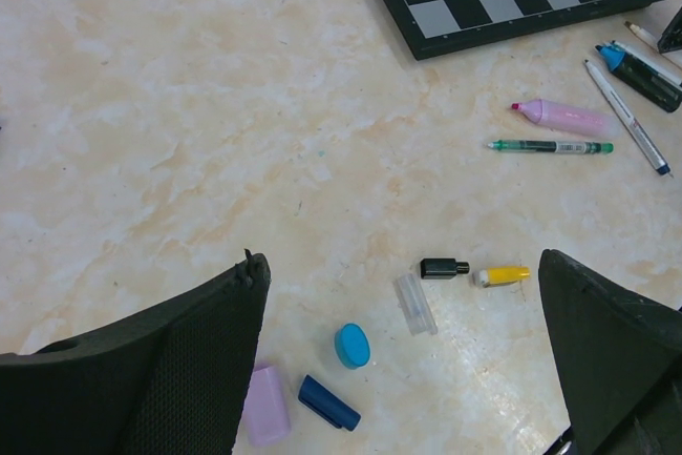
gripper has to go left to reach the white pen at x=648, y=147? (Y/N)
N.
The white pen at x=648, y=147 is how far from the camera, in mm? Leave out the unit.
412
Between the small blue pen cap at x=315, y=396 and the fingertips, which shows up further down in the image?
The small blue pen cap at x=315, y=396.
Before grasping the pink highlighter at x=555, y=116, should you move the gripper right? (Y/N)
Y.
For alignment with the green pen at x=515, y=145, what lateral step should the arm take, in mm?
right: 90
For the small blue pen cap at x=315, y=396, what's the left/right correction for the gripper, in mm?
left: 55
